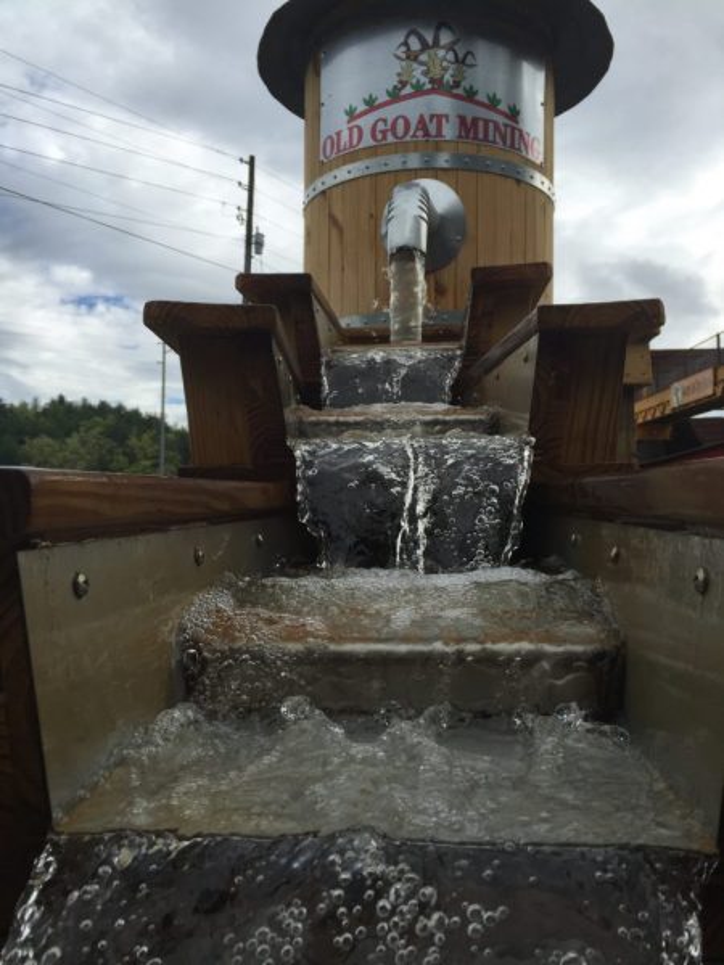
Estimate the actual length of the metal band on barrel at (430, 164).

0.74 meters

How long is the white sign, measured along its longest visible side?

0.68 meters

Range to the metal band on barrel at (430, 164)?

3.01 meters

